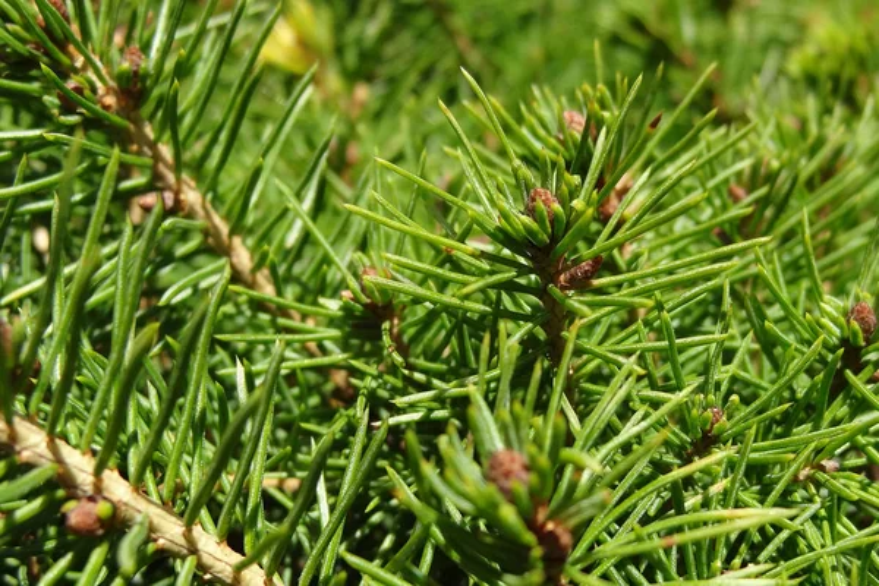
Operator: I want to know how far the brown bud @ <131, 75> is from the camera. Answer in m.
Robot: roughly 0.117 m
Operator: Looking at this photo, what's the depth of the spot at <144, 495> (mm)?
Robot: roughly 100 mm
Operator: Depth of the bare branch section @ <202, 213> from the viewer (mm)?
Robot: roughly 124 mm
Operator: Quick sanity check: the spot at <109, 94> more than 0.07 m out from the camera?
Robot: yes
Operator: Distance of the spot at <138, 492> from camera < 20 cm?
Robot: yes
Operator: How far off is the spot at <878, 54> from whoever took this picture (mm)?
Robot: roughly 162 mm
